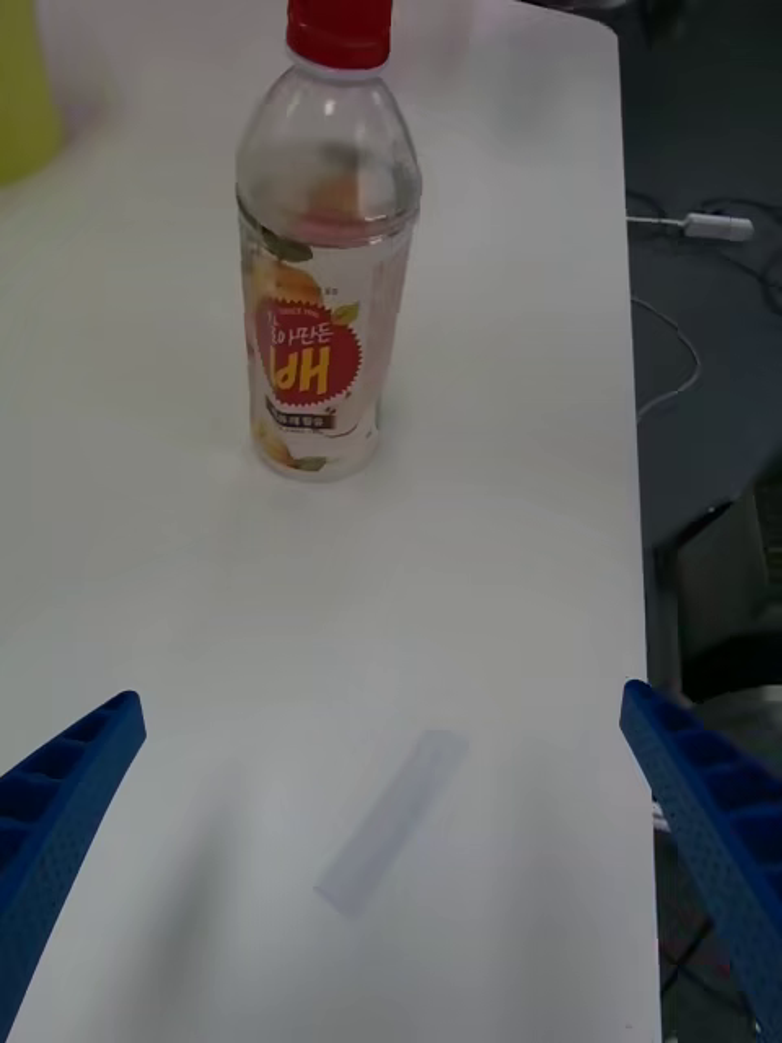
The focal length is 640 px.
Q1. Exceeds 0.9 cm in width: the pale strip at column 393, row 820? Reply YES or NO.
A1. YES

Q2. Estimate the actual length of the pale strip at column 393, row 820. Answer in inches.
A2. Roughly 3.2 in at its longest.

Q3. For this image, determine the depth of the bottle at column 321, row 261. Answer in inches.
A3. It's about 8.9 in away.

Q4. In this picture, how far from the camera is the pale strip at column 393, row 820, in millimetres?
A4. 255 mm.

